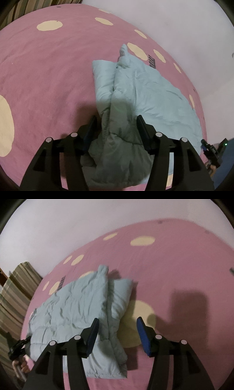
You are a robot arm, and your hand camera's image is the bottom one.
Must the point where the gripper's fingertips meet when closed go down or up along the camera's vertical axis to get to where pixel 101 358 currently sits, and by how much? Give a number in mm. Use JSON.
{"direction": "down", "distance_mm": 49}

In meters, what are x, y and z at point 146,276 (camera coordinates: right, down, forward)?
(0.069, -0.050, 0.203)

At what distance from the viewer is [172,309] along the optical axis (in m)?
0.139

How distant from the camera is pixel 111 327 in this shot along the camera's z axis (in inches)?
5.22

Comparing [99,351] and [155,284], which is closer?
[99,351]

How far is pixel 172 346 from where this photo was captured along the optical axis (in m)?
0.062

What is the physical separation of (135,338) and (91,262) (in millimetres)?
353

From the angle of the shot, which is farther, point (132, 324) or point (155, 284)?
point (155, 284)

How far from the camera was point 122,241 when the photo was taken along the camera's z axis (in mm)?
365

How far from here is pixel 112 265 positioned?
0.284m

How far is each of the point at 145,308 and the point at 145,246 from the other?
0.244 m

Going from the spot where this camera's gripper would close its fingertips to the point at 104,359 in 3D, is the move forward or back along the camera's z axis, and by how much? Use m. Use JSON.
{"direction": "back", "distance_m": 0.027}

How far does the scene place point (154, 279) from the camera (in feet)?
0.620

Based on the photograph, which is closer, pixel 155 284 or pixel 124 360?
pixel 124 360

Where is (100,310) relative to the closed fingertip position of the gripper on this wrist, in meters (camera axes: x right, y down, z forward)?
(-0.028, -0.016, 0.009)

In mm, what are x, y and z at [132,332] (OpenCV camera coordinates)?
(25, 61, 146)

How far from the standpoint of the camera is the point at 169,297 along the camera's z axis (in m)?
0.153

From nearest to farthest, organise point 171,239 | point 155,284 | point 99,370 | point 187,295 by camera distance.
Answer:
1. point 99,370
2. point 187,295
3. point 155,284
4. point 171,239

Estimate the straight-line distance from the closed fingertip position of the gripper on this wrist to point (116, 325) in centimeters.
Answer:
1.2

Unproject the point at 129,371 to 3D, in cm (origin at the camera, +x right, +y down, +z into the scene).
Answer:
(1.8, 12.0, 10.7)

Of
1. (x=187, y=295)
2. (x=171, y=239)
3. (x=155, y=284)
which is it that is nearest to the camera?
(x=187, y=295)

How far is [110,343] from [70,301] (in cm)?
15.5

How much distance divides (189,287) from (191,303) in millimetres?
38

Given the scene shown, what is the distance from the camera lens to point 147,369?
101mm

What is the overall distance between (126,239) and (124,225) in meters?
0.283

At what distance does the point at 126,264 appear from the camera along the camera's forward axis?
0.257m

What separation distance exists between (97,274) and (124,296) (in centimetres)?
9.3
